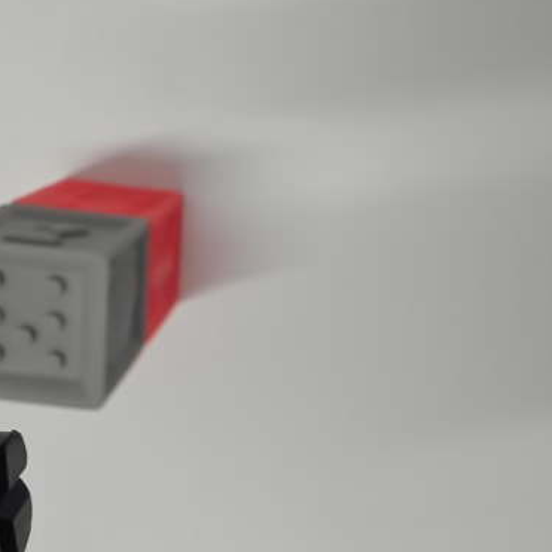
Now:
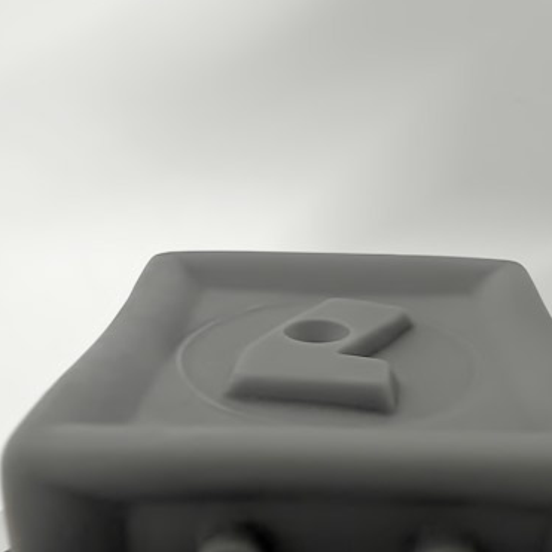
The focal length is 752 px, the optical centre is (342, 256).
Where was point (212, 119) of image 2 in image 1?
[384, 317]
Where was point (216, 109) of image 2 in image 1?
[389, 313]
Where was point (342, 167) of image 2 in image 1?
[446, 364]
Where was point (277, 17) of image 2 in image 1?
[441, 278]
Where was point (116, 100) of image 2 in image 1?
[337, 291]
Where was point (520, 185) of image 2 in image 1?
[540, 404]
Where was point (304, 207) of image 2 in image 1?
[417, 378]
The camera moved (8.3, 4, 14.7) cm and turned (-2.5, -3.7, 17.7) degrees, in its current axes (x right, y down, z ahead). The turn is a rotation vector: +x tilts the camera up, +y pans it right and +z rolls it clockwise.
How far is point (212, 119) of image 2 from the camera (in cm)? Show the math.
In image 1: (384, 317)
Lens distortion: small
Without the rotation = (384, 317) rotated by (2.5, 3.7, -17.7) degrees = (444, 262)
Disparity in x = 444 − 212 = 232 px
Pixels from centre = 444 − 342 = 102 px
Depth = (focal length × move right − pixels from centre × move ahead) / disparity = (752 × 8.3 − 102 × 14.7) / 232 = (6241.6 − 1499.4) / 232 = 4742.2 / 232 = 20.4 cm
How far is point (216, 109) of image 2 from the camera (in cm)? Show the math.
In image 1: (389, 313)
Lens distortion: small
Without the rotation = (389, 313) rotated by (2.5, 3.7, -17.7) degrees = (447, 256)
Disparity in x = 447 − 216 = 231 px
Pixels from centre = 447 − 342 = 105 px
Depth = (focal length × move right − pixels from centre × move ahead) / disparity = (752 × 8.3 − 105 × 14.7) / 231 = (6241.6 − 1543.5) / 231 = 4698.1 / 231 = 20.3 cm
